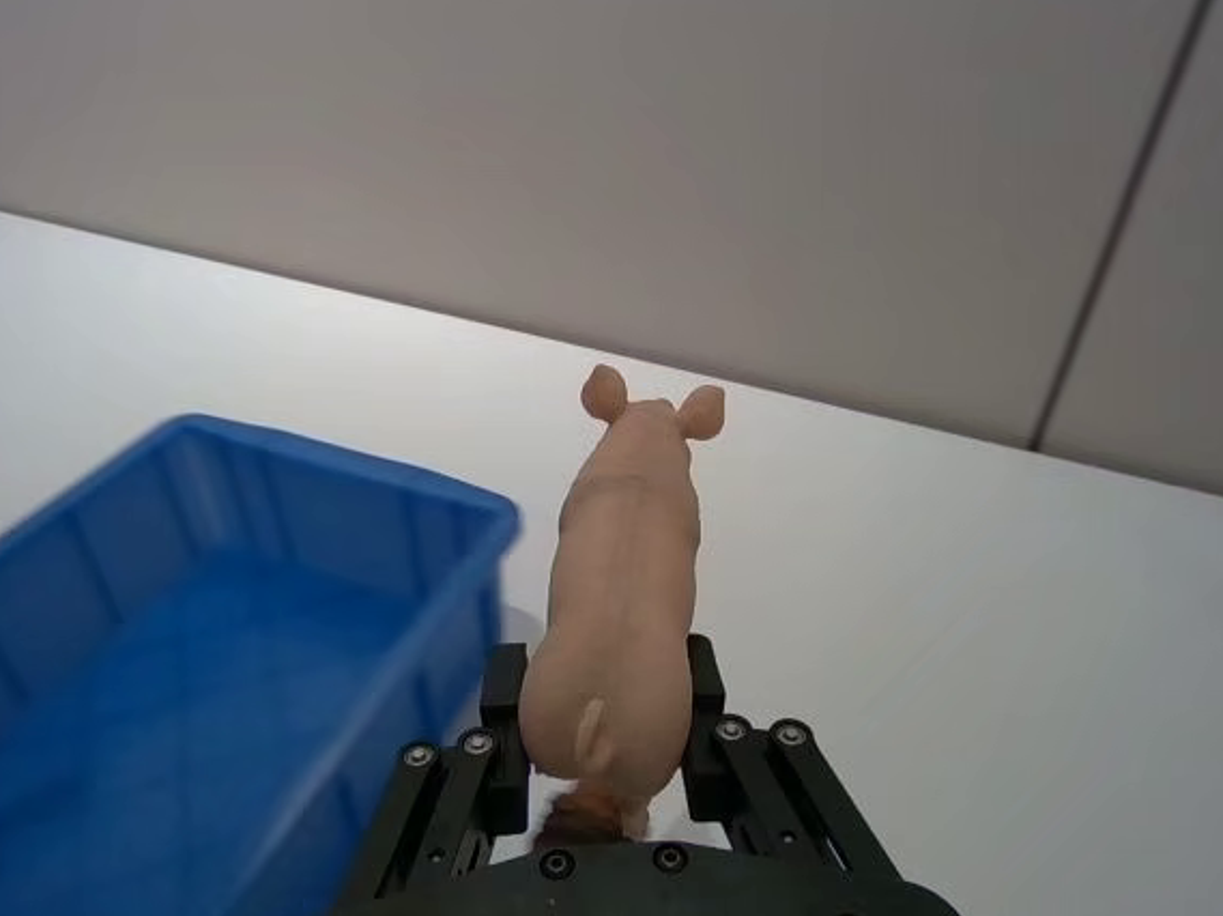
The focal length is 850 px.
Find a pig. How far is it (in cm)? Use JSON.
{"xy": [620, 557], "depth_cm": 16.2}
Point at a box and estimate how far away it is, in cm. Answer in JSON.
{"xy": [213, 452], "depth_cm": 38.0}
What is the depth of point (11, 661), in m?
0.321
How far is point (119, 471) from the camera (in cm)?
35.2
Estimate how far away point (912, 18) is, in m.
0.408
